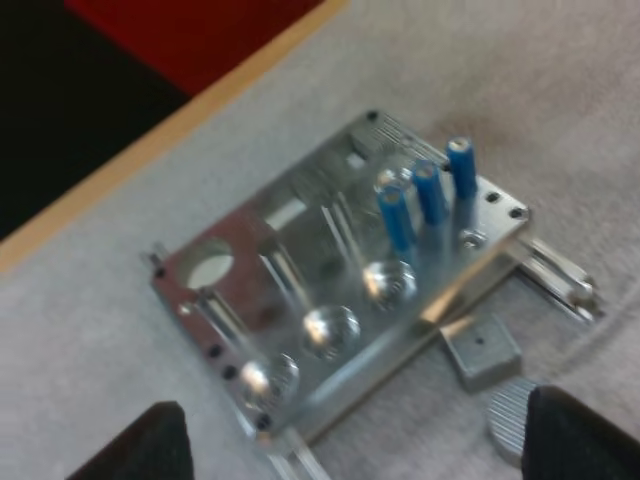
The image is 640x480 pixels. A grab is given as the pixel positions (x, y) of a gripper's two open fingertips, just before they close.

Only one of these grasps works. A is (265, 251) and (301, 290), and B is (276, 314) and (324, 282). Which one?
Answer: A

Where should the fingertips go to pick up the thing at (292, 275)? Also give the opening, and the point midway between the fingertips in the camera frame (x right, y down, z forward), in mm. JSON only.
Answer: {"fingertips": [[259, 284], [307, 256]], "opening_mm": 39, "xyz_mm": [-35, 14, 433]}

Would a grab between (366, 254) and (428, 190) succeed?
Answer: No

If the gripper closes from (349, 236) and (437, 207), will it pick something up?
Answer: No

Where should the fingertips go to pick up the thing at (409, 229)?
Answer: [[368, 200], [431, 244]]

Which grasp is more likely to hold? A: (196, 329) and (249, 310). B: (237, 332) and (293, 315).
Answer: A

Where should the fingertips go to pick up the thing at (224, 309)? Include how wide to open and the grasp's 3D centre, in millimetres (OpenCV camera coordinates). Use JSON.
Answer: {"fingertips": [[200, 336], [244, 299]], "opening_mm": 39, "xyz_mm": [-76, 46, 423]}

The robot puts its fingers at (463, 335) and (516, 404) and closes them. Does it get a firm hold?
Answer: No

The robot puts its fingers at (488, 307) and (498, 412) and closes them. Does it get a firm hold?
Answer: No

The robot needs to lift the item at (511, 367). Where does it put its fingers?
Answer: [[441, 396], [520, 320]]

